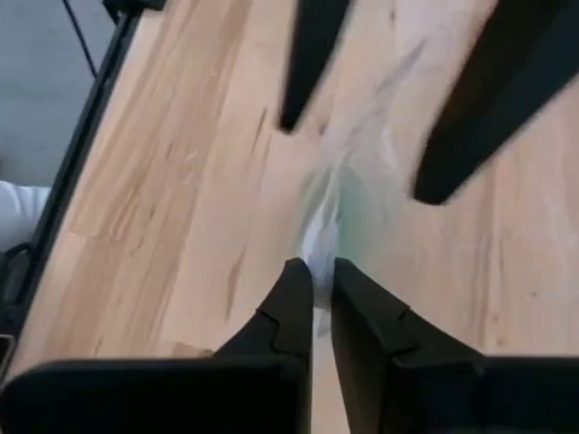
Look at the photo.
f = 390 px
Which of these is closer to the viewer: the spot at column 91, row 297 or the spot at column 243, row 33?
The spot at column 91, row 297.

Find the depth of the spot at column 194, row 182. In cm, please.
29.4 centimeters.

What's the camera depth reading for the spot at column 372, row 176 (cm)?
29.4 centimeters.

Q: distance between the spot at column 314, row 109 and the spot at column 86, row 197 (cm)?
18.9 centimeters.

Determine whether the spot at column 314, row 109 or the spot at column 537, row 327 is closer to the camera.
The spot at column 537, row 327.

Could you estimate how far the spot at column 86, row 197 is from the camera (cm)?
29.1 centimeters.

For the log: distance between the spot at column 243, row 33 and the spot at column 194, row 182 (cm)?
14.3 centimeters.

